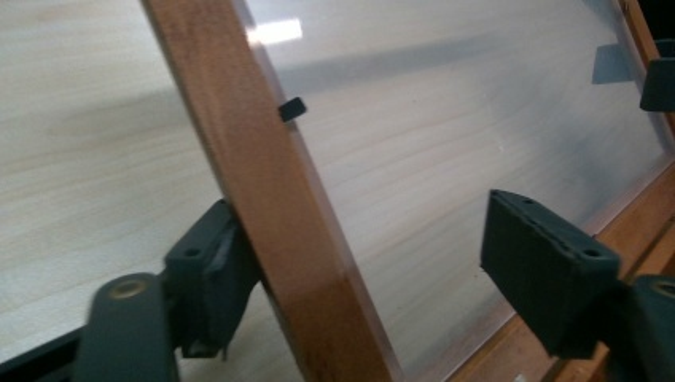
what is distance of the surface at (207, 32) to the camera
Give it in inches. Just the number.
3
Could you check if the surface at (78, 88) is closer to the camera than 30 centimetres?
yes
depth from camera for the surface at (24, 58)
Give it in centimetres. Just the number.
14
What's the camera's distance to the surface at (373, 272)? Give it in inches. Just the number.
6
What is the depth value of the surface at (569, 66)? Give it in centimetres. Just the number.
32
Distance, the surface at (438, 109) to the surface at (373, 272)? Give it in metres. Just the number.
0.12
